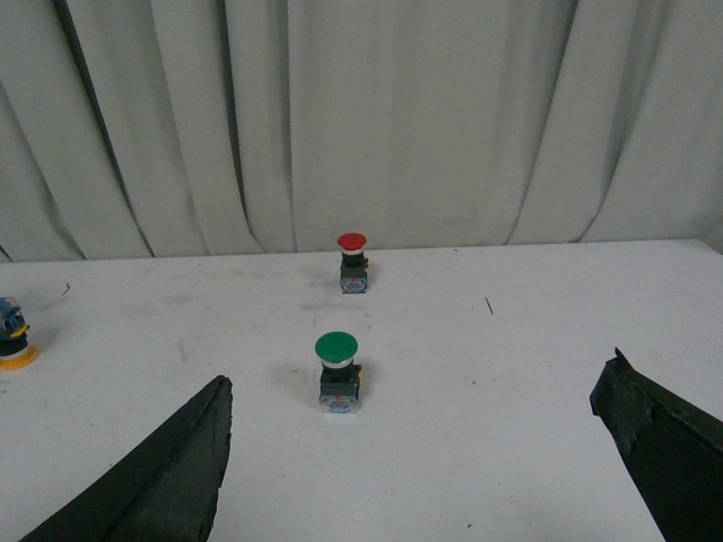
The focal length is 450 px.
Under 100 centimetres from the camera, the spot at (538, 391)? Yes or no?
Yes
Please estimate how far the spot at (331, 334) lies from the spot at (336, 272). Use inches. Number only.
9.7
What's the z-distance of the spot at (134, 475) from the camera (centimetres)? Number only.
6.9
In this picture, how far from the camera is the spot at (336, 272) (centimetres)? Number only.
65.4
